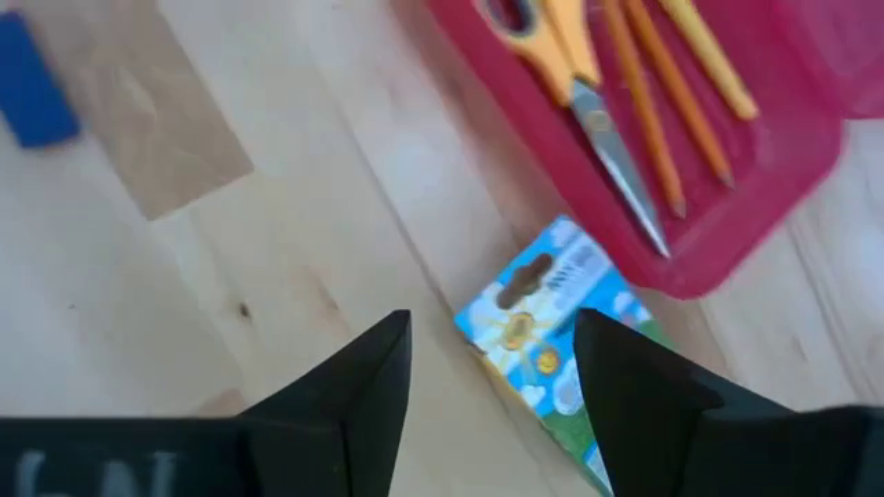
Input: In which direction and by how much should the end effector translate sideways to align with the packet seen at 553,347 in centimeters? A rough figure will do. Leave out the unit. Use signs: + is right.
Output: 4
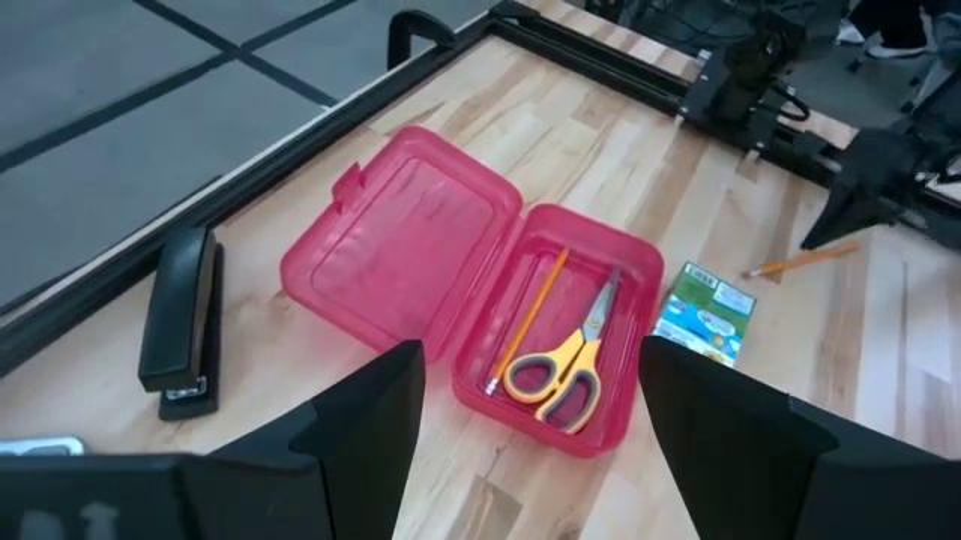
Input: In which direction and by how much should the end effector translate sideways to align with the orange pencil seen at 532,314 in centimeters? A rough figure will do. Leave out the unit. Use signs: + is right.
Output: 3
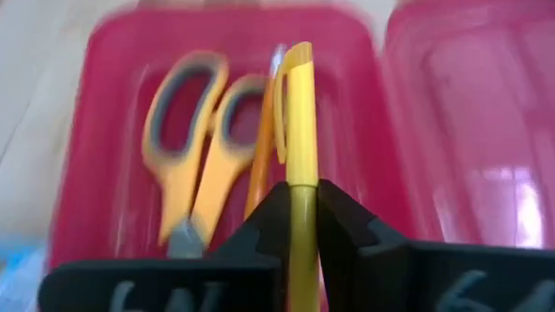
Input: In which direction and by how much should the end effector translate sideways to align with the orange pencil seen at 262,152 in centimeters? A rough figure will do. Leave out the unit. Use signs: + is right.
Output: -1
